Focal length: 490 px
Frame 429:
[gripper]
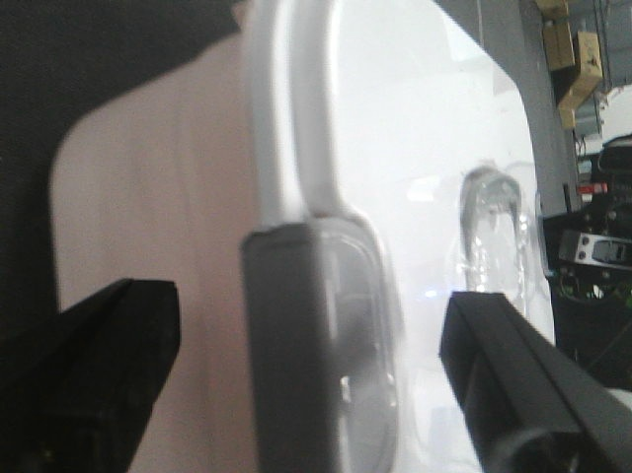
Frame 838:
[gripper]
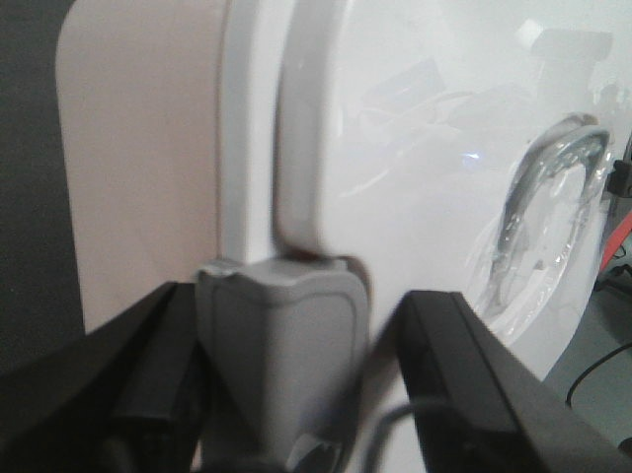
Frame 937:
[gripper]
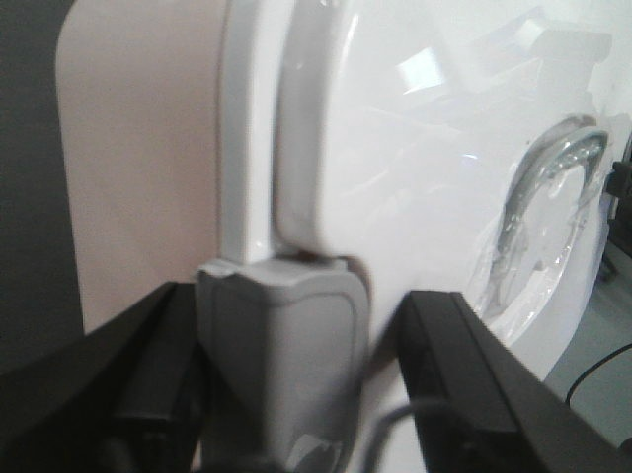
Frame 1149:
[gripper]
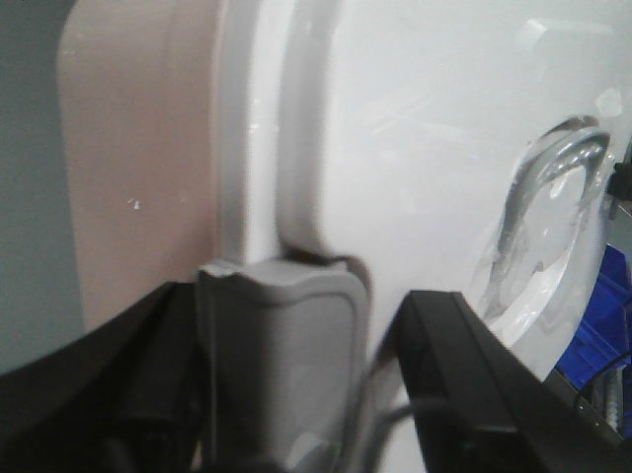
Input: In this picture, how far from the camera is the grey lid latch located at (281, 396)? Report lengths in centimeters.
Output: I'd estimate 9.1 cm.
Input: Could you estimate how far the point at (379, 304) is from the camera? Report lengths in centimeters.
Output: Estimated at 10.8 cm.
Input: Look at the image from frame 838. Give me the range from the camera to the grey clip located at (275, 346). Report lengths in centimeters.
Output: Depth: 8.5 cm.
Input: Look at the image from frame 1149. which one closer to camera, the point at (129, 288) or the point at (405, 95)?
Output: The closer one is the point at (405, 95).
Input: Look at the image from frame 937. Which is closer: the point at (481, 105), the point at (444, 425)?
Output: Should be the point at (444, 425).
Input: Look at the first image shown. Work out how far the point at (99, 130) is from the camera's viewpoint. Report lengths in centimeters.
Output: I'd estimate 17.7 cm.
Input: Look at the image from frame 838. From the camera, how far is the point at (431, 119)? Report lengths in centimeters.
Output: Approximately 10.8 cm.
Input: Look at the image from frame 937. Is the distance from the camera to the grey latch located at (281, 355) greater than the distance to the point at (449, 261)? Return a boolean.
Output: False
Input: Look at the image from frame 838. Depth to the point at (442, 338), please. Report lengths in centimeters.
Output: Somewhere near 9.3 cm.
